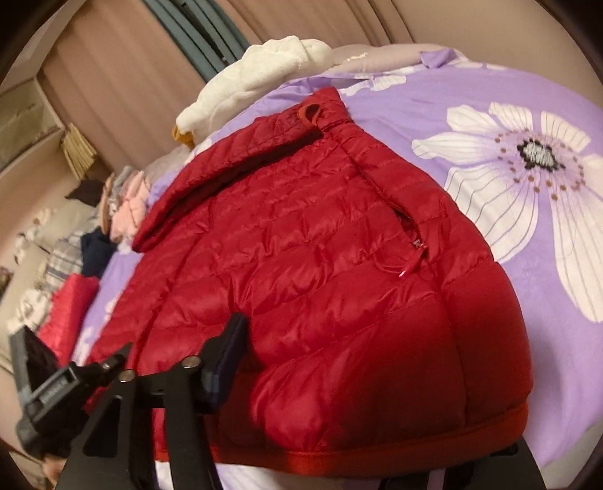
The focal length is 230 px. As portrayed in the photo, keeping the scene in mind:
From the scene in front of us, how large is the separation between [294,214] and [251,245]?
36 millimetres

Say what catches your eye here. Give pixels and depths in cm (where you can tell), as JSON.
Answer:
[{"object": "white fluffy blanket", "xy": [264, 75], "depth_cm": 51.1}, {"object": "hem", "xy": [377, 462]}]

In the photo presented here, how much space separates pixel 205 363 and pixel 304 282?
5.7cm

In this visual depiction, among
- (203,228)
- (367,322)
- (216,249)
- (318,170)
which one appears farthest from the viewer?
(203,228)

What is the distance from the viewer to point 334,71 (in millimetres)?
470

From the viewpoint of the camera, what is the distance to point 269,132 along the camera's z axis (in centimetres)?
24.9

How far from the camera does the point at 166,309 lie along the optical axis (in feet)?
0.448

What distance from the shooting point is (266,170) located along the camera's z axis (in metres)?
0.251

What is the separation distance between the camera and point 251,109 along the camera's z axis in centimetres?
55.0

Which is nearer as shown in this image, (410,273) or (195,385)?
(195,385)

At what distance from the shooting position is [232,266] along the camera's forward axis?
0.143 metres

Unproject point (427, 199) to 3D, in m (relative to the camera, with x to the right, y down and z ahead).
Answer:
(0.066, -0.031, 0.106)

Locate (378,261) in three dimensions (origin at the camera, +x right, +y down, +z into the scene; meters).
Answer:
(0.035, 0.001, 0.101)

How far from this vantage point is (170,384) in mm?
63

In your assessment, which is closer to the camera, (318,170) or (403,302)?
(403,302)

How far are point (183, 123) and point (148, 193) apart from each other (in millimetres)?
309

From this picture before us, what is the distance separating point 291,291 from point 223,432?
7.5 cm

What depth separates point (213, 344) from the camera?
3.35 inches
